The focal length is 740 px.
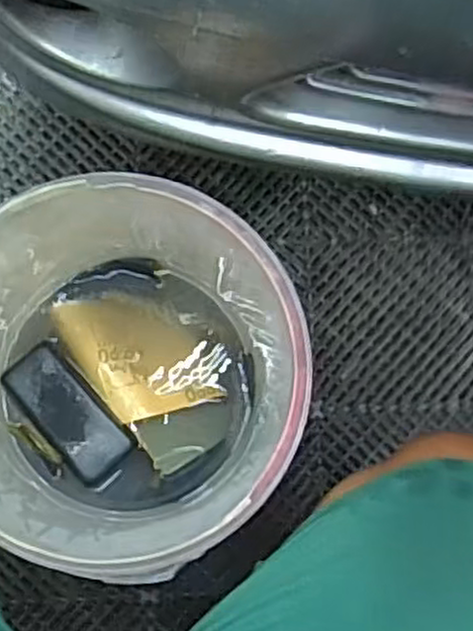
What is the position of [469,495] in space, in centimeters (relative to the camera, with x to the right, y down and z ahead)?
(17.1, 13.2, 54.9)

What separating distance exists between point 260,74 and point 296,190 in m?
0.436

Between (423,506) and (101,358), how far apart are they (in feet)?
1.177

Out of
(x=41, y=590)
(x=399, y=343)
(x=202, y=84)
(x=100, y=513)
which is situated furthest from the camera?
(x=399, y=343)

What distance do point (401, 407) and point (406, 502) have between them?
343 mm

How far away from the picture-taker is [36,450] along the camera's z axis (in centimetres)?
73.3

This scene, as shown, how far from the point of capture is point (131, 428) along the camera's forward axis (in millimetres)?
746

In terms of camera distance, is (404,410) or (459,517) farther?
(404,410)

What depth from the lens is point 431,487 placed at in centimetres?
55.0

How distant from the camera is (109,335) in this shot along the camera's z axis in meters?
0.774

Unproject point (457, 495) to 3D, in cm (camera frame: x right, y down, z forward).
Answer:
(16.2, 13.3, 54.9)

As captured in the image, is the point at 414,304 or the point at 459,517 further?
the point at 414,304

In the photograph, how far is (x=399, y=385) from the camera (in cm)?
88.4

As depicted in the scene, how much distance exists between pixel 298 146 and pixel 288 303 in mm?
124

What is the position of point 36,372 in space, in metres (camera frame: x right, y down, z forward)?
(-0.203, 0.058, 0.741)

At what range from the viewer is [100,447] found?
0.735m

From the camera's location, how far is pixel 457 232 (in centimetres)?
92.6

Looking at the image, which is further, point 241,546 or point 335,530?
point 241,546

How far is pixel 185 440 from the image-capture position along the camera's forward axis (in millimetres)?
753

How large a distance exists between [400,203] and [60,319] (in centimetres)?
43.7

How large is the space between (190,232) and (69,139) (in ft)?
0.806

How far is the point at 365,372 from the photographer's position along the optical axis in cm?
88.5

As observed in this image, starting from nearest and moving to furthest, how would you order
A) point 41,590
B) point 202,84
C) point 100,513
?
point 202,84 → point 100,513 → point 41,590
